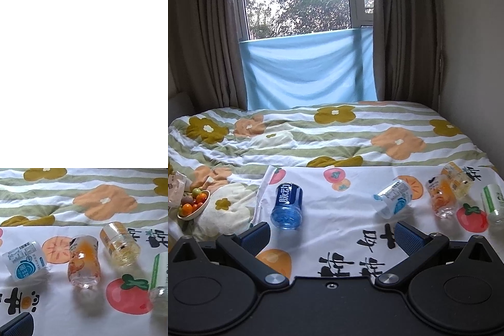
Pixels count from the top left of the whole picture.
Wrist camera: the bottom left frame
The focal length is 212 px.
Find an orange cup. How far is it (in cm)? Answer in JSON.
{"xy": [84, 264], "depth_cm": 36.1}
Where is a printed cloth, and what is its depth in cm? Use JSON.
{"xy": [68, 316], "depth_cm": 35.8}
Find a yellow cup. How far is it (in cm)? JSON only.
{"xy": [120, 246], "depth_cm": 39.8}
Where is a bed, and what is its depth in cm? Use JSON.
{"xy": [68, 183], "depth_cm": 103.5}
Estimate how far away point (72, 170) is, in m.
1.111
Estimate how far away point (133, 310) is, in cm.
36.7
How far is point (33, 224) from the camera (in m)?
0.803
